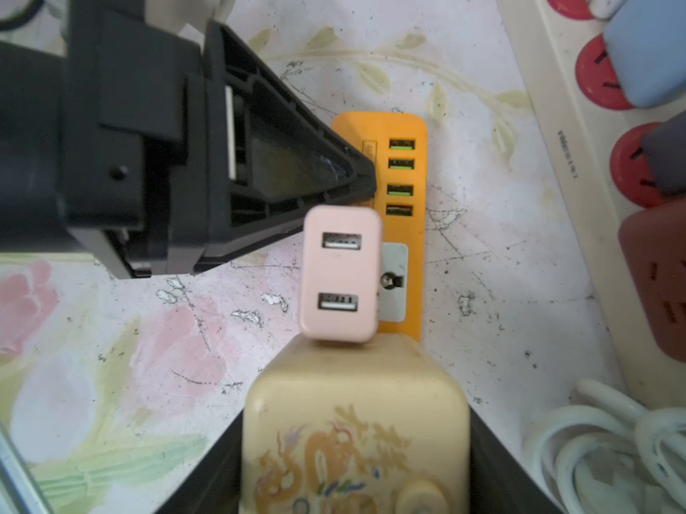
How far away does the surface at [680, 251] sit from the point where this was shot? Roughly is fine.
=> 94mm
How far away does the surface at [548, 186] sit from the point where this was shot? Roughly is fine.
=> 156mm
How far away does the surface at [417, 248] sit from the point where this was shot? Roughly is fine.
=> 135mm
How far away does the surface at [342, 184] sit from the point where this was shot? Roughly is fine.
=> 122mm
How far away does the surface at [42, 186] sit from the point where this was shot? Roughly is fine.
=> 74mm
